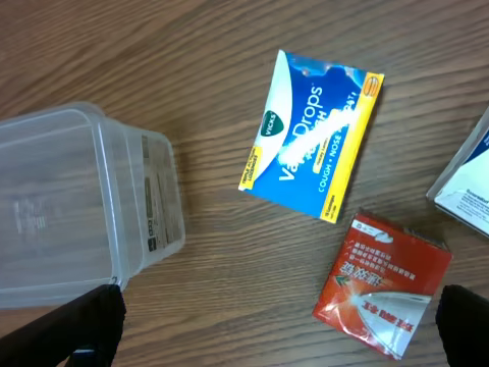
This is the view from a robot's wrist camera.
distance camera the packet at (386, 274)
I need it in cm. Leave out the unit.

23.4

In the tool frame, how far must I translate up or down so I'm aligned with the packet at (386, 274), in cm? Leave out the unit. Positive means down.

+8.6

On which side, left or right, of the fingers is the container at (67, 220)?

left

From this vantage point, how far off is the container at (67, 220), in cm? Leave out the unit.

34.9

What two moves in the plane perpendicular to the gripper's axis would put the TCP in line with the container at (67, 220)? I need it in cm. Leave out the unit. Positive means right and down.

(-22.3, +11.1)

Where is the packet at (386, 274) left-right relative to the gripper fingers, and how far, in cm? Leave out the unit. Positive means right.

+7.8

